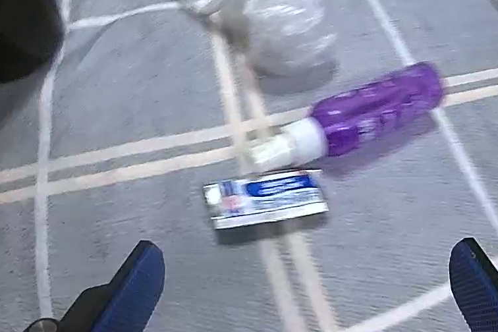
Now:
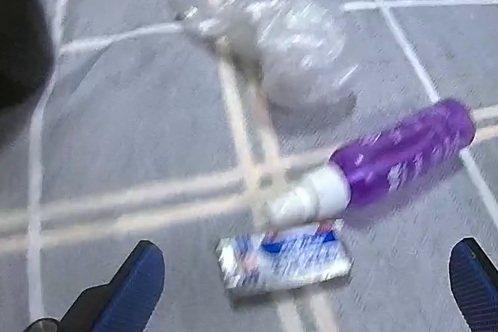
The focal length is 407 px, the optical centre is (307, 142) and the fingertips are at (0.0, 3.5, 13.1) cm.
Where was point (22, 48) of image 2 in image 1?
[33, 25]
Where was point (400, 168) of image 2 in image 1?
[373, 122]
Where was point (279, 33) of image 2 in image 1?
[263, 5]
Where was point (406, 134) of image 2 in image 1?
[380, 93]
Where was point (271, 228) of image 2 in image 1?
[254, 175]
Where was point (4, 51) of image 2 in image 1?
[18, 27]
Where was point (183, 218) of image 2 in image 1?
[176, 168]
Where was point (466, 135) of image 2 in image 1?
[438, 96]
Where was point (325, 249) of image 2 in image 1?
[303, 192]
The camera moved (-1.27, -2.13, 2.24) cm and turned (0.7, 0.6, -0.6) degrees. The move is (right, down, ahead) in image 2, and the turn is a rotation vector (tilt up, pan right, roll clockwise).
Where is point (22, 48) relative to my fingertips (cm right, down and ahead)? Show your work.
Same point in image 1: (33, 25)
Lens distortion: too large to triangulate
Depth by eye ~ 18.0 cm
Right of the camera ~ -15.8 cm
Down from the camera ~ -5.2 cm
Offset = (right, down, depth) - fingertips = (-15.8, -5.2, 18.0) - (0.0, 3.5, 13.1) = (-15.8, -8.7, 4.9) cm
Between the fingers? no
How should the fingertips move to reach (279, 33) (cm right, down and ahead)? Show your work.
Same point in image 1: (263, 5)
Lens distortion: too large to triangulate
Depth by eye ~ 20.4 cm
Right of the camera = (x - centre x) * depth / focal length = (279 - 307) * 20.4 / 407 = -1.4 cm
Down from the camera = (y - centre y) * depth / focal length = (33 - 142) * 20.4 / 407 = -5.5 cm
Offset = (right, down, depth) - fingertips = (-1.4, -5.5, 20.4) - (0.0, 3.5, 13.1) = (-1.4, -9.0, 7.3) cm
Between the fingers? no
